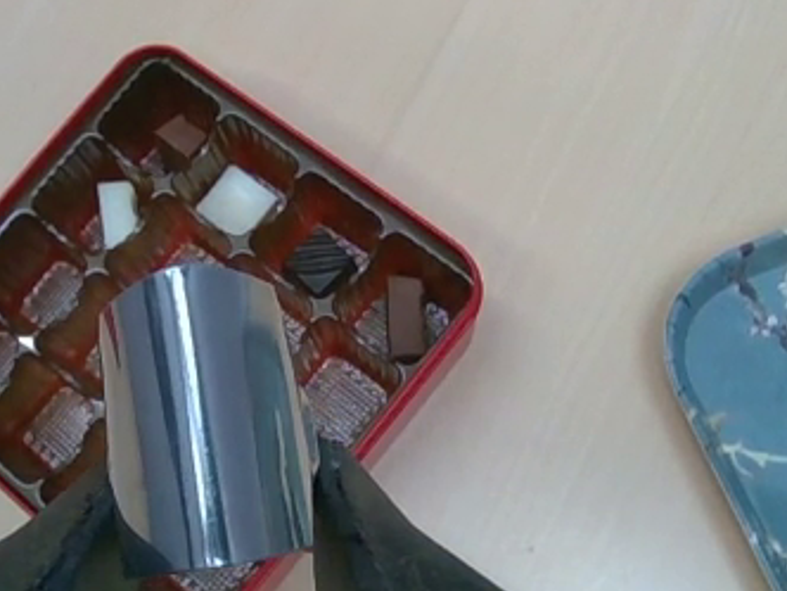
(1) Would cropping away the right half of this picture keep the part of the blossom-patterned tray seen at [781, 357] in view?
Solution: No.
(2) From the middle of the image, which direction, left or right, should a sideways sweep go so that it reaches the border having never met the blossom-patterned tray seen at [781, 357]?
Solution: Left.
